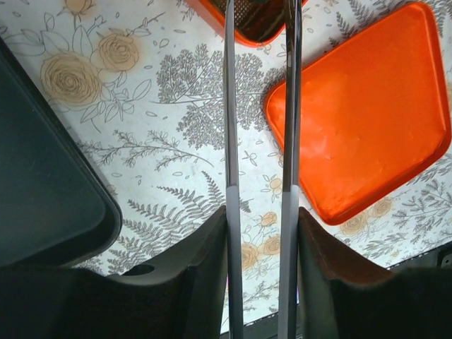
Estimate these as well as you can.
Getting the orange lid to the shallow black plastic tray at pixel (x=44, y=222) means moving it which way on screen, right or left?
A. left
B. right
A.
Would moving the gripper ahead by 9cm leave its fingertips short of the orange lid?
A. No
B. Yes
B.
